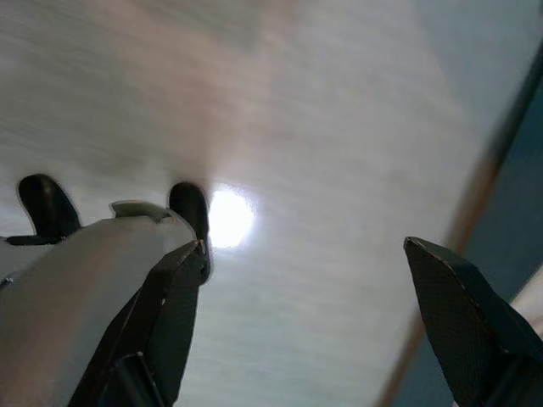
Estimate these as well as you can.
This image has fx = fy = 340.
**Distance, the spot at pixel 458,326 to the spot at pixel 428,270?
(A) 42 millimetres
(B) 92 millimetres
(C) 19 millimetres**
C

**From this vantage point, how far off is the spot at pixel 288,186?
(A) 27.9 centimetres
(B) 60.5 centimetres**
B

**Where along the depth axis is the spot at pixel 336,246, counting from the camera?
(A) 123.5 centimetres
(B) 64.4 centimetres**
B

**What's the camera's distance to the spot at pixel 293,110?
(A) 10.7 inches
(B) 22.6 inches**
B

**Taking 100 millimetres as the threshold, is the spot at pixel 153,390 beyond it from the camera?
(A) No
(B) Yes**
A

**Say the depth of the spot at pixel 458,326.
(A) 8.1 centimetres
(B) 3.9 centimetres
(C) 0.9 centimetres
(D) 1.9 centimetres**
A

